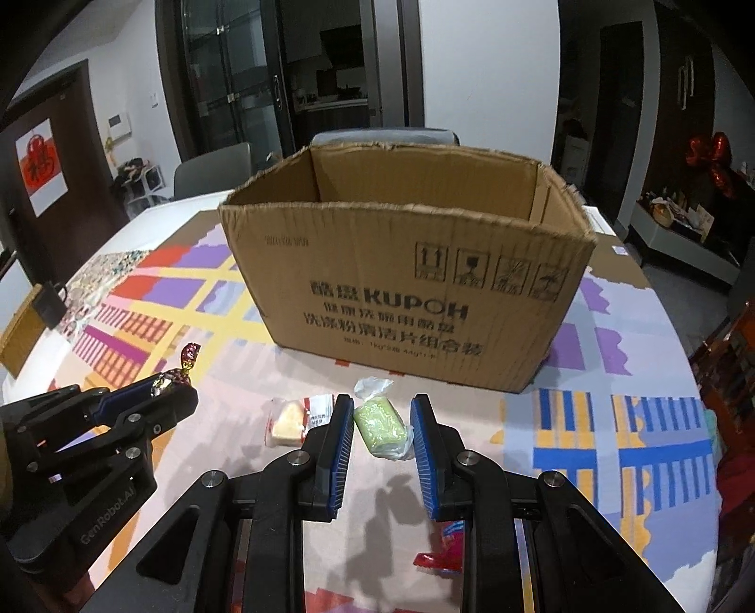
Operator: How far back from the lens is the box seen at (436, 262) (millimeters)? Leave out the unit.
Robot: 147
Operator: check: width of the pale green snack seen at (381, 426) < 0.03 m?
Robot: yes
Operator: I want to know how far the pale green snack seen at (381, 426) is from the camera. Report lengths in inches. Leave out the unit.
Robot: 4.4
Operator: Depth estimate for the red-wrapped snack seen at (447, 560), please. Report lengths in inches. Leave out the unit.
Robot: 4.7
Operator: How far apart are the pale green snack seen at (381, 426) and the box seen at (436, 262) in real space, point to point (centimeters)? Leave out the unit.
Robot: 8.6
